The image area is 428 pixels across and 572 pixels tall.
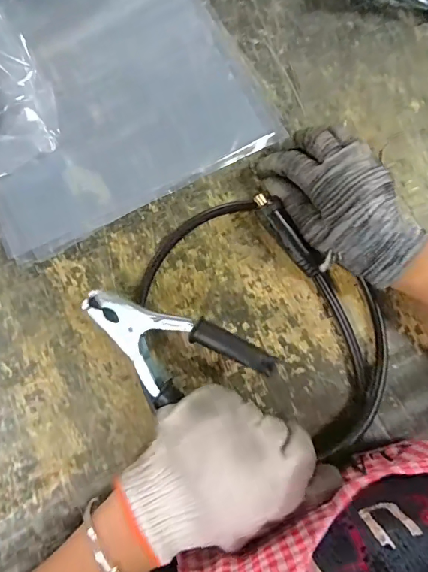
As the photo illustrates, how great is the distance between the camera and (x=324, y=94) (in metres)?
0.375

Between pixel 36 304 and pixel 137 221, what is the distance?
11.1 cm

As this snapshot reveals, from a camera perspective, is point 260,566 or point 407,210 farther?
point 407,210

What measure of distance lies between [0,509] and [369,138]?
432 mm

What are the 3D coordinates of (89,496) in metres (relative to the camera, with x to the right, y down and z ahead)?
(-0.099, 0.158, 0.341)

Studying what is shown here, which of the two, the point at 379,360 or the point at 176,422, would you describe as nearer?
the point at 176,422

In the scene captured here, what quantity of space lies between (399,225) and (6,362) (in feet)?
1.078

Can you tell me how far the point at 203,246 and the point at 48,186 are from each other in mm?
147

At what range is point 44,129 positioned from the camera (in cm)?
33.9

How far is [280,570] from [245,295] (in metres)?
0.178

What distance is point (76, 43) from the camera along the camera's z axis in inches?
13.72

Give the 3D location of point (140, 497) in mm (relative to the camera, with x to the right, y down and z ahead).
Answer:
(-50, 133, 290)

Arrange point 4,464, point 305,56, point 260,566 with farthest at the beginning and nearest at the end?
point 305,56 > point 4,464 > point 260,566

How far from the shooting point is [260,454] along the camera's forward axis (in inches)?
11.12

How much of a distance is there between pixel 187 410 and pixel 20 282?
0.176 metres

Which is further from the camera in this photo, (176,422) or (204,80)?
(204,80)

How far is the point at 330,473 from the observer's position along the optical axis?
12.47 inches

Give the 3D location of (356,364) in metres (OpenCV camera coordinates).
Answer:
(0.110, 0.058, 0.364)

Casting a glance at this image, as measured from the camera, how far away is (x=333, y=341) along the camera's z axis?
36.6 cm

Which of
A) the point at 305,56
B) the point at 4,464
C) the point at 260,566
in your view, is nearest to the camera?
the point at 260,566

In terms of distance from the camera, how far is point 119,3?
0.355 meters

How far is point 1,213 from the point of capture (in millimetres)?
340

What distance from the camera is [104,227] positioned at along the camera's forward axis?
1.156 ft
